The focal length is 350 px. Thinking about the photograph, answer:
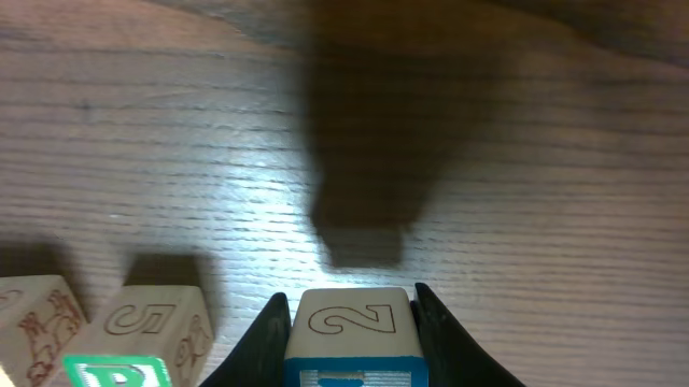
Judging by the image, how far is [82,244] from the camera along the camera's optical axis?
0.119 metres

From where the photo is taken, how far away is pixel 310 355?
0.246 feet

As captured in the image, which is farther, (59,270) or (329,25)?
(59,270)

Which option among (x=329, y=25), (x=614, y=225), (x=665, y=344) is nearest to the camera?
(x=329, y=25)

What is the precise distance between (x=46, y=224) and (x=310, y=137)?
95 mm

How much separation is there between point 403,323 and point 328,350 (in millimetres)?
19

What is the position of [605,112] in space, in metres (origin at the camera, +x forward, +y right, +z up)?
(0.095, 0.073, 0.022)

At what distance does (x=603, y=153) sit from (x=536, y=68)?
33 millimetres

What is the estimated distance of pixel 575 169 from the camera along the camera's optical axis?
0.102 m

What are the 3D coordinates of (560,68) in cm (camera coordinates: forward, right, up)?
(9.1, 5.7, 3.2)

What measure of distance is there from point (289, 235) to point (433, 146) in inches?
2.10

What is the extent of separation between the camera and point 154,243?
0.118m

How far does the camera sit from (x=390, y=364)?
0.073m

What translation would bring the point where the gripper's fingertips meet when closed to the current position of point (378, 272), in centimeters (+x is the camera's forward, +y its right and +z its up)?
(2.5, 1.3, 0.7)

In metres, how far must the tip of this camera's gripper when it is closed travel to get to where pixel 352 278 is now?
0.027

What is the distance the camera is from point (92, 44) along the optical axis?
0.092 m

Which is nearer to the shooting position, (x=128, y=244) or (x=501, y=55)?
(x=501, y=55)

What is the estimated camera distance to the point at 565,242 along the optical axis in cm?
11.2

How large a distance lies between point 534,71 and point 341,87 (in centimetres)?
5.1

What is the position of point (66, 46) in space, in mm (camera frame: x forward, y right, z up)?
(92, -73, 39)

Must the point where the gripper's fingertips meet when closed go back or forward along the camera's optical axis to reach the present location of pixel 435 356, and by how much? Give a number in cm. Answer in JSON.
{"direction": "back", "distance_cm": 2.8}

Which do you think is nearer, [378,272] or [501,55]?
[501,55]

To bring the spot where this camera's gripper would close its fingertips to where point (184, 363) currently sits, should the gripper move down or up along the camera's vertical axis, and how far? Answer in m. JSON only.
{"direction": "down", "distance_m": 0.020}

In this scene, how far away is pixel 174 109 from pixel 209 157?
16 millimetres

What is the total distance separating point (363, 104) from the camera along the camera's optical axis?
9.6 cm

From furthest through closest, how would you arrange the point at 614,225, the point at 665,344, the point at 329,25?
the point at 665,344
the point at 614,225
the point at 329,25

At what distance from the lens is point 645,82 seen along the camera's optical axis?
9.1 centimetres
